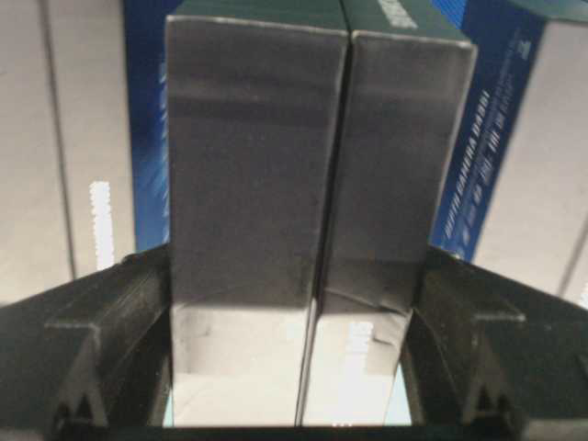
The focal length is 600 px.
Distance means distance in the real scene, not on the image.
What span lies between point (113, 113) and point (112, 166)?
0.66 inches

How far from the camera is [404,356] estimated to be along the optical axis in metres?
0.139

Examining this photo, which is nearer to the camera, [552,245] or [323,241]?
[323,241]

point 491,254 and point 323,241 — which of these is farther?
point 491,254

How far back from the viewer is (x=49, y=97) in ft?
0.558

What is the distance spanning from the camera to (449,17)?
0.239m

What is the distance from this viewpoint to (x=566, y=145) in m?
0.169

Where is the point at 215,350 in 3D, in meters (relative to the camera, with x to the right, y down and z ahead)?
(-0.017, 0.027, 0.132)

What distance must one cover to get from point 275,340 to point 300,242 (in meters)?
0.027

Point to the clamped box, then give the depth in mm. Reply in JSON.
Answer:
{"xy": [302, 165], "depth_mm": 107}

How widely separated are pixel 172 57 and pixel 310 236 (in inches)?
1.65

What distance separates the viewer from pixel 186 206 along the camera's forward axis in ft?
0.363

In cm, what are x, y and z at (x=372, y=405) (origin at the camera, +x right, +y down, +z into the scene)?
(2.0, 4.3, 14.4)

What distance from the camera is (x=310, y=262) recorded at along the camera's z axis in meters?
0.119

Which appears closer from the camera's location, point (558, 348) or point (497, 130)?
point (558, 348)

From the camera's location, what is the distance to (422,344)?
0.135 meters

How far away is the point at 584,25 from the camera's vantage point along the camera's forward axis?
0.153m

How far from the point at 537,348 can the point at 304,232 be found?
0.156 ft
